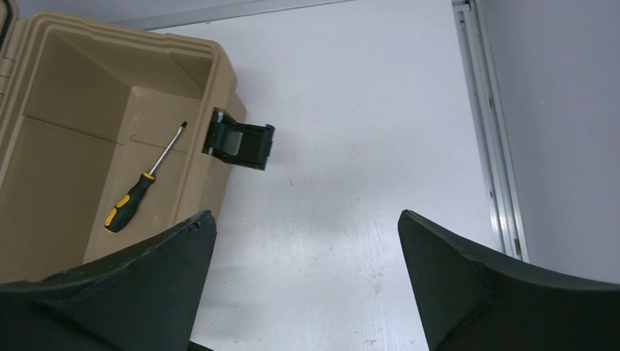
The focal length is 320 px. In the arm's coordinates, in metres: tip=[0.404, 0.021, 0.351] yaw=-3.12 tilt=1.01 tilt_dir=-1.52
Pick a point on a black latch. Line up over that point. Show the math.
Black latch: pixel (237, 142)
Spot straight below the gripper: (321, 218)
Offset right in the picture ≈ -0.093 m
Offset up in the picture ≈ 0.088 m
Picture right, in the arm's axes = (cos(yaw), sin(yaw)) = (cos(-3.12), sin(-3.12)) = (-1.000, -0.022)
Picture up, in the arm's axes = (-sin(yaw), cos(yaw)) = (0.022, -1.000)
Move = offset right · picture right + offset up · picture up = -0.093 · (-1.000, -0.022) + 0.088 · (0.022, -1.000) = (0.095, -0.086) m
New position = tip + move = (0.404, 0.021) + (0.095, -0.086) = (0.499, -0.065) m
Distance to move = √(0.095² + (-0.086)²) = 0.128 m
Already lined up (within 0.02 m)? 0.128 ≥ 0.02, so no
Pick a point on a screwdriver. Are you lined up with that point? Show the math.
Screwdriver: pixel (123, 211)
Spot straight below the gripper: (321, 218)
Offset right in the picture ≈ -0.294 m
Offset up in the picture ≈ 0.011 m
Picture right, in the arm's axes = (cos(yaw), sin(yaw)) = (cos(-3.12), sin(-3.12)) = (-1.000, -0.022)
Picture up, in the arm's axes = (-sin(yaw), cos(yaw)) = (0.022, -1.000)
Move = offset right · picture right + offset up · picture up = -0.294 · (-1.000, -0.022) + 0.011 · (0.022, -1.000) = (0.294, -0.005) m
New position = tip + move = (0.404, 0.021) + (0.294, -0.005) = (0.698, 0.016) m
Distance to move = √(0.294² + (-0.005)²) = 0.294 m
Lined up (within 0.02 m)? 0.294 ≥ 0.02, so no
